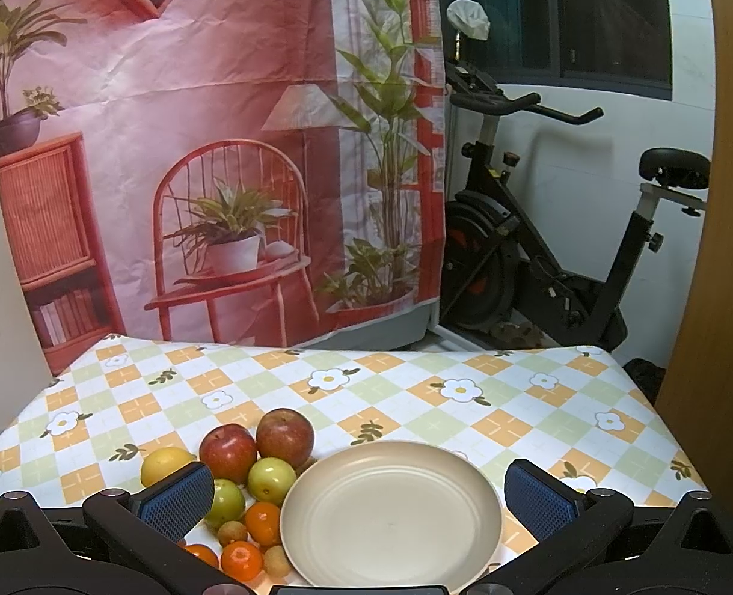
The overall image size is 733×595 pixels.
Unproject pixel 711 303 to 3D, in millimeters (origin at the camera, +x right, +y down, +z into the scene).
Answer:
(638, -15, 653)

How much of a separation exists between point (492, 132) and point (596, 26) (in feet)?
2.07

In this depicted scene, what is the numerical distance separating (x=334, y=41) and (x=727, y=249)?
1034 mm

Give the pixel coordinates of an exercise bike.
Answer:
(553, 252)

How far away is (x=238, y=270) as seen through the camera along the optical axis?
1.12 metres

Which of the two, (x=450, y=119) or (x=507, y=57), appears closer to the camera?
(x=450, y=119)

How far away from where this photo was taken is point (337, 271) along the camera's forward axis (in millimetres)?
1309

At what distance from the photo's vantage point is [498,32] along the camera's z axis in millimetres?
1654

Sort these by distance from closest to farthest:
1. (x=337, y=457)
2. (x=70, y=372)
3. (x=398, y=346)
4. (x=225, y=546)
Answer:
(x=225, y=546), (x=337, y=457), (x=70, y=372), (x=398, y=346)

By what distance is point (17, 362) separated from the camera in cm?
101.5

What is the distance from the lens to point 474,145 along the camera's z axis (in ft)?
4.63

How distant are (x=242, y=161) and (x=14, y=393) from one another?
3.164 ft

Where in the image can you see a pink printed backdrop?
(211,149)

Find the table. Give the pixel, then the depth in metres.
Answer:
(499,395), 0.565 metres

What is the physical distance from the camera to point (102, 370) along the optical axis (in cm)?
64.6

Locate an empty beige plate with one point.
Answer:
(392,512)

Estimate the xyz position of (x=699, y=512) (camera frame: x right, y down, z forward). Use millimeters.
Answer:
(66, 39, 62)

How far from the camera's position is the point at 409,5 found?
114.8 cm

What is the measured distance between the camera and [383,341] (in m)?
1.50

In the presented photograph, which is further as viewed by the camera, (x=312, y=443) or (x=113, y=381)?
(x=113, y=381)

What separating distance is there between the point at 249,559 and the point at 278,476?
90 millimetres
